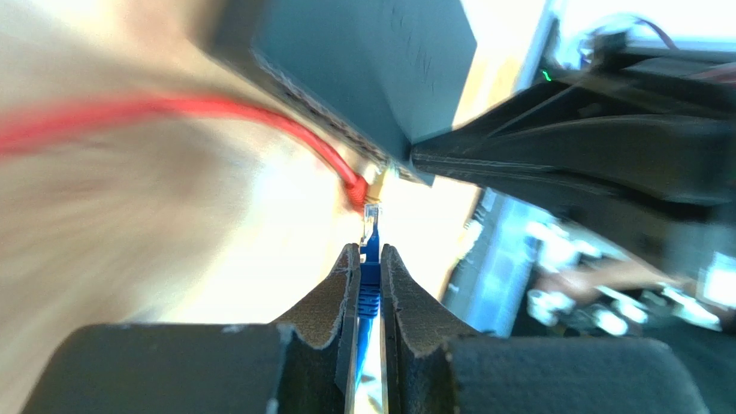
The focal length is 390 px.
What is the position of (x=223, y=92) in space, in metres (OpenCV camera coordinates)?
(-0.050, -0.040, 0.136)

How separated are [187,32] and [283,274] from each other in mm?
110

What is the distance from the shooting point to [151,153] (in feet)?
0.396

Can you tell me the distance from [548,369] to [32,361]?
0.134 metres

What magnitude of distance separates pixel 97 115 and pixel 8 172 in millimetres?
24

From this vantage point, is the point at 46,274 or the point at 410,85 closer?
the point at 46,274

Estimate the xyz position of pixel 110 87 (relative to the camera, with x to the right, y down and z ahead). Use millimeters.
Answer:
(-71, -33, 107)

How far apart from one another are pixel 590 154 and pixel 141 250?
155 millimetres

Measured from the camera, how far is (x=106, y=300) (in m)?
0.120

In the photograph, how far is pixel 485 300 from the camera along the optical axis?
57.4 cm

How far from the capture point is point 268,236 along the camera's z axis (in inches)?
6.76

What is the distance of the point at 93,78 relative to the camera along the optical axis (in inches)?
4.05

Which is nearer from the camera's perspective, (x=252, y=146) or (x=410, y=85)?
(x=252, y=146)

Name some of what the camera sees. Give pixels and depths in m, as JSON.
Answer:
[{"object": "blue plug", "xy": [370, 275], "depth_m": 0.112}]

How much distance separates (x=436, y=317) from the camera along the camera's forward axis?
0.266ft

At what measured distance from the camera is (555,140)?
5.72 inches

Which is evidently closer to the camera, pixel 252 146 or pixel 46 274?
pixel 46 274

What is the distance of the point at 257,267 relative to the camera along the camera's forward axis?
171 millimetres
